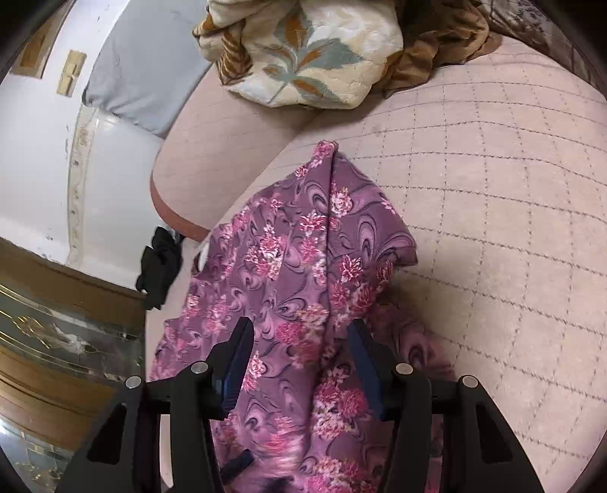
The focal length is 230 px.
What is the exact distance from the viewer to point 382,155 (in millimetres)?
202

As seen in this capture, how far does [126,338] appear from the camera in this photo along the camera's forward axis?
0.966m

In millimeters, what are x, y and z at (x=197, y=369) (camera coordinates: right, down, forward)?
(-37, 40, 72)

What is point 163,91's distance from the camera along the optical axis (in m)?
0.368

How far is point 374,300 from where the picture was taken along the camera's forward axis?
16.1 centimetres

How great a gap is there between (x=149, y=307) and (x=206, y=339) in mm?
603

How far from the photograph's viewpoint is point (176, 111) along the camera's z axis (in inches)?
16.37

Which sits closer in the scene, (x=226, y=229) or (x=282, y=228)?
(x=282, y=228)

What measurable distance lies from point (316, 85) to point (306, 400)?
309 mm

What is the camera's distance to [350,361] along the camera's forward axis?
6.51 inches

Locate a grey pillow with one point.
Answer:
[144,76]

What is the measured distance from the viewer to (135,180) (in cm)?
66.6

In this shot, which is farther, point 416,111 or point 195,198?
point 195,198

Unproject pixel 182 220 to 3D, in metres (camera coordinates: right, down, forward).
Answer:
(-0.287, -0.098, 0.513)

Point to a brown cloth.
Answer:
(436, 57)

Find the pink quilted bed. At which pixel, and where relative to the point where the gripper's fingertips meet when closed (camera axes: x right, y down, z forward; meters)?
(493, 228), offset (0.124, -0.058, -0.017)

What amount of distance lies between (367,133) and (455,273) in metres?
0.182

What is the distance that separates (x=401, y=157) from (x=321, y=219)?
96 mm

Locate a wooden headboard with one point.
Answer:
(57, 322)

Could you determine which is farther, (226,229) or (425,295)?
(226,229)

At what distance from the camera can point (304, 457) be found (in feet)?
0.511
